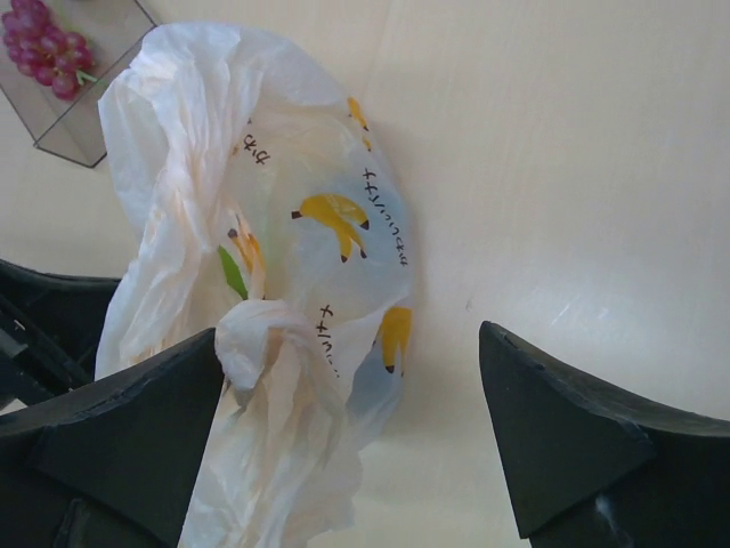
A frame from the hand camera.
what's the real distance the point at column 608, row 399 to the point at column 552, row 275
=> Approx. 0.305 metres
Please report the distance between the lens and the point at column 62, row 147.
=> Approx. 0.485 metres
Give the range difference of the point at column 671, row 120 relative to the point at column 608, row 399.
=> Approx. 0.276 metres
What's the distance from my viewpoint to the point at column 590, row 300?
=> Approx. 0.360 metres
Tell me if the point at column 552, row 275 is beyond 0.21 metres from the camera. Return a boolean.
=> True
